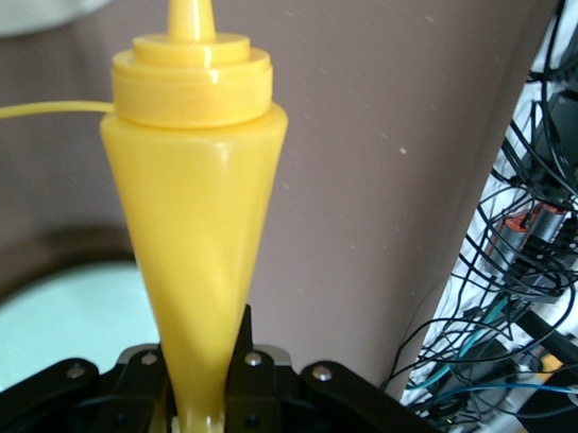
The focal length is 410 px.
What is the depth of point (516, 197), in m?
0.517
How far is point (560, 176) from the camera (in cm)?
47.9
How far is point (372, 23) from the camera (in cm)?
29.4
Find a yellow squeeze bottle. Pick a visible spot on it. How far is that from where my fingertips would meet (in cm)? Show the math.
Where the fingertips would meet: at (213, 329), depth ≈ 16.4 cm
Yellow squeeze bottle: at (193, 131), depth ≈ 8.4 cm
Forward = object depth − fingertip depth = 8.4 − 16.4 = -8.0 cm
Right of the fingertips ≈ 0.1 cm
Down from the fingertips ≈ -7.0 cm
Total distance = √(forward² + right² + down²) = √((-8.0)² + 0.1² + (-7.0)²) = 10.6 cm
